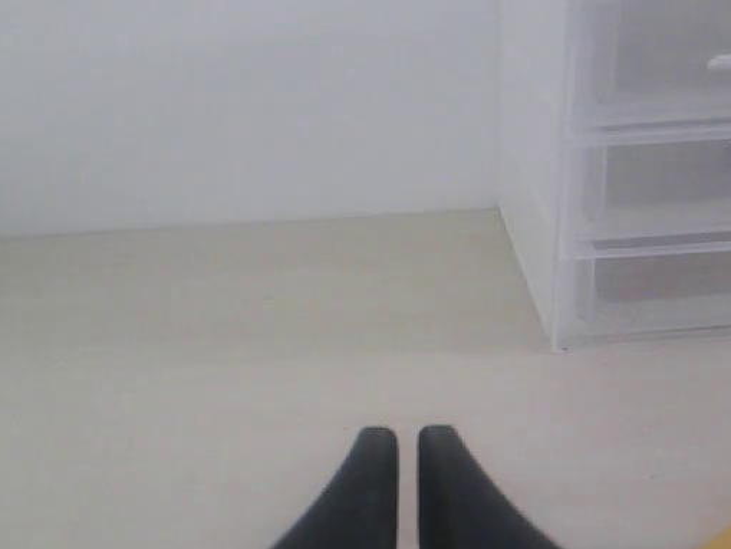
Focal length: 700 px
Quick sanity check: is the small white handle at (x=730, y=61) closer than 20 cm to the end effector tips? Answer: No.
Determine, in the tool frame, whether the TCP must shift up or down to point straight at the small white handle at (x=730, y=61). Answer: Up.
